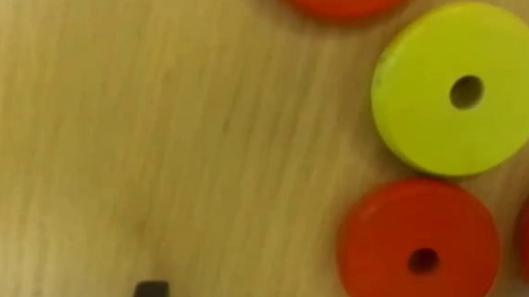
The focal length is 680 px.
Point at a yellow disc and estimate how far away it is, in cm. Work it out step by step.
Location: (459, 86)
Edge pixels: (396, 154), (526, 25)
Span in the image = √((526 − 396)² + (154 − 25)²) = 183 px
Real span ≈ 3.6 cm
Distance from the camera = focal length × real span ÷ span in the image = 680 × 3.6 ÷ 183 = 13.4 cm
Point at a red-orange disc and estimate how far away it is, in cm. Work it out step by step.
Location: (418, 238)
Edge pixels: (337, 255), (499, 255)
Span in the image = 499 − 337 = 162 px
Real span ≈ 3.7 cm
Distance from the camera = focal length × real span ÷ span in the image = 680 × 3.7 ÷ 162 = 15.5 cm
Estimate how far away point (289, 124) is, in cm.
15.4
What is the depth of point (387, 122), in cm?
14.5
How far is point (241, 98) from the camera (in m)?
0.152
